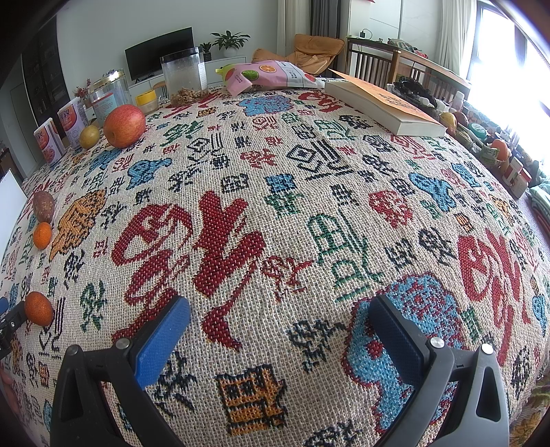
Between the apple at (x=124, y=126) and the spot at pixel (x=157, y=393), the lens is nearest to the spot at pixel (x=157, y=393).
The range from the camera to the book at (x=382, y=103) is 24.9 centimeters.
The distance from the camera to the spot at pixel (x=175, y=183) comes out to 17.4 centimeters.
The distance from the camera to the spot at pixel (x=362, y=166) is 18.8 centimeters.
When the spot at pixel (x=402, y=236) and the spot at pixel (x=445, y=286) are compared by distance to the camera, the closer is the spot at pixel (x=445, y=286).
The distance of the spot at pixel (x=402, y=236) from the apple at (x=124, y=126) is about 35.1 centimeters.
The distance from the camera to the spot at pixel (x=317, y=258) comes out to 13.1 centimeters.
